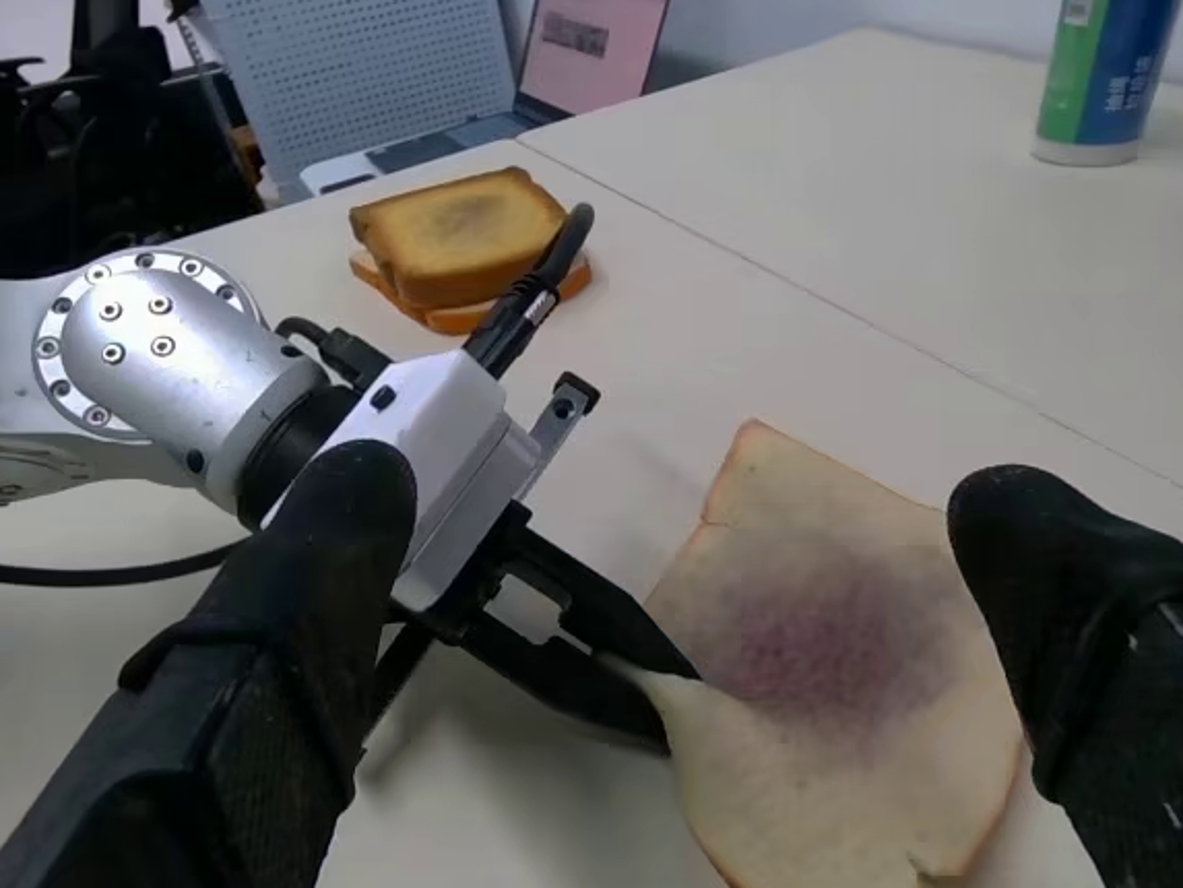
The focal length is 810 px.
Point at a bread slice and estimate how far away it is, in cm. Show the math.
Position in the image: (839, 727)
Edges: (647, 598), (1009, 796)
Apparent size = √((1009 − 647)² + (796 − 598)²) = 413 px
Physical size ≈ 10.9 cm
Distance = focal length × physical size ÷ apparent size = 810 × 10.9 ÷ 413 = 21.4 cm
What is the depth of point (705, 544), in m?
0.27
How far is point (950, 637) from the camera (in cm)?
22.4
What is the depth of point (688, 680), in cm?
22.0
